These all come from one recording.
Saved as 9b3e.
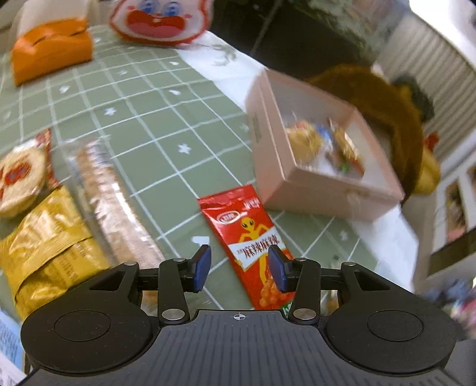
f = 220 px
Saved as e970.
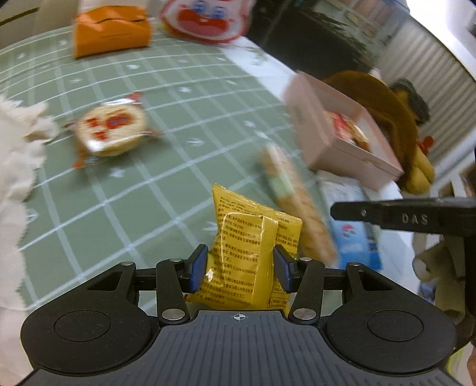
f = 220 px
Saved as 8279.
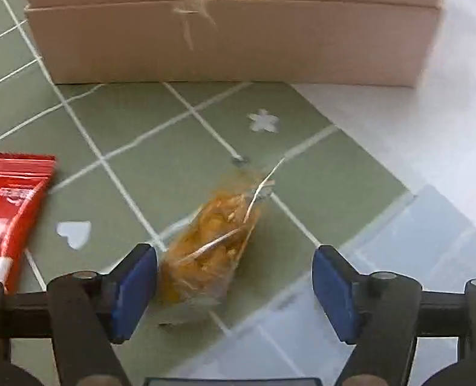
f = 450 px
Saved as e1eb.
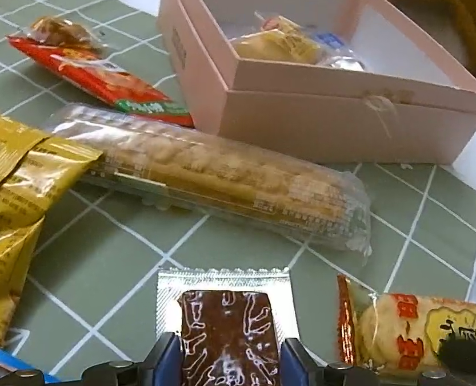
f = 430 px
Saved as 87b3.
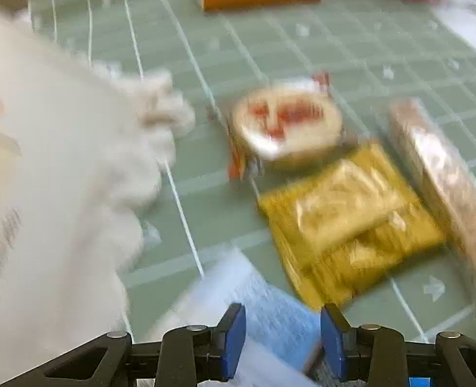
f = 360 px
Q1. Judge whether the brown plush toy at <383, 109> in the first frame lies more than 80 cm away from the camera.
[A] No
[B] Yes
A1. [A] No

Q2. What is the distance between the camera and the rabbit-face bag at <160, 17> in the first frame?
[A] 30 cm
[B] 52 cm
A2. [A] 30 cm

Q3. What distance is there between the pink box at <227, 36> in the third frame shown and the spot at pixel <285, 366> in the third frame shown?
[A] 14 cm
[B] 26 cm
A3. [A] 14 cm

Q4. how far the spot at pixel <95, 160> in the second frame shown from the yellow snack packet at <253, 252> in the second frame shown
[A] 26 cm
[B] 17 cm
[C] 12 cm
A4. [B] 17 cm

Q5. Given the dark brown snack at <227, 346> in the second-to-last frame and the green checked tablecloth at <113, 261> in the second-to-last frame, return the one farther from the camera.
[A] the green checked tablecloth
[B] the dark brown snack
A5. [A] the green checked tablecloth

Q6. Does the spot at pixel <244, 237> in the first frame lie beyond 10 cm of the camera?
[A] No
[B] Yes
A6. [B] Yes

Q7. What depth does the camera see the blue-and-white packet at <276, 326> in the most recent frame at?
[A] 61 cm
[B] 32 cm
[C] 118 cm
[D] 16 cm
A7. [D] 16 cm

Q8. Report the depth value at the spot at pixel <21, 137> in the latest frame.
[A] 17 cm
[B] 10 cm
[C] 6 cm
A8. [A] 17 cm

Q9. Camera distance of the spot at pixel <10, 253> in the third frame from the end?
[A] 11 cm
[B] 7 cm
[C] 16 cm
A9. [C] 16 cm

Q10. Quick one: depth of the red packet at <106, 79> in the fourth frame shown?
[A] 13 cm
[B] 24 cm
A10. [B] 24 cm

